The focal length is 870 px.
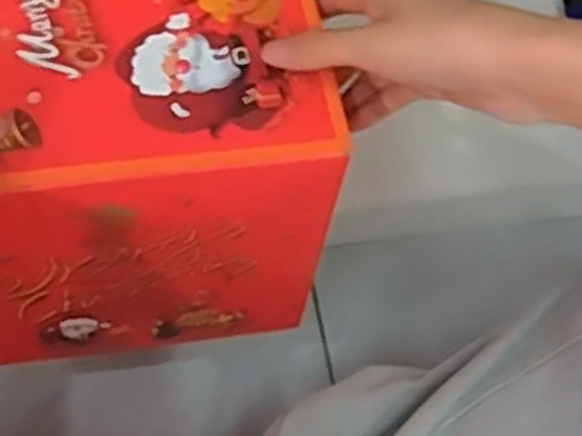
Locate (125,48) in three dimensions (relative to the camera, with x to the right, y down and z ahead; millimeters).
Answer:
(-79, -81, 408)

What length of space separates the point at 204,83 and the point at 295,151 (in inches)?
2.20

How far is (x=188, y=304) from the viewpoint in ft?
1.68

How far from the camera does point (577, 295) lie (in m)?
0.48

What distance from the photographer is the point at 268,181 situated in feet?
1.31

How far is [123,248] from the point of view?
0.43 m

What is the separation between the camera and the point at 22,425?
596 millimetres

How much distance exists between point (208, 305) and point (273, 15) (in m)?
0.18

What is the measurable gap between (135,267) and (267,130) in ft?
0.37

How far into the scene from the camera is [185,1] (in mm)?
427

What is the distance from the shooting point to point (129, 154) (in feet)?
1.24

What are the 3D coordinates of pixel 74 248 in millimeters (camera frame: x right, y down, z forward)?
(-107, 15, 423)

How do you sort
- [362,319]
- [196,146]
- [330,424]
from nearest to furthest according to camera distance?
[196,146] < [330,424] < [362,319]

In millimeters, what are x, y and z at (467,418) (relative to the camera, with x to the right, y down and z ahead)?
(94, 107, 479)

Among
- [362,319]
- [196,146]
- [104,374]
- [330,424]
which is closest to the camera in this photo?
[196,146]

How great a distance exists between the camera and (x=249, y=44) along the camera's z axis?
0.41m

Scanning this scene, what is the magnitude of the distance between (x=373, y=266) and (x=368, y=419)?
0.17 m

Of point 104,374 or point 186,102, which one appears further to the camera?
point 104,374

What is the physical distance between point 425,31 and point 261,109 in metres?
0.09

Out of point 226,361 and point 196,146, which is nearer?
point 196,146

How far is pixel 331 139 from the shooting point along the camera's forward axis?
0.39 meters

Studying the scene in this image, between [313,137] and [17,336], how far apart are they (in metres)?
0.23
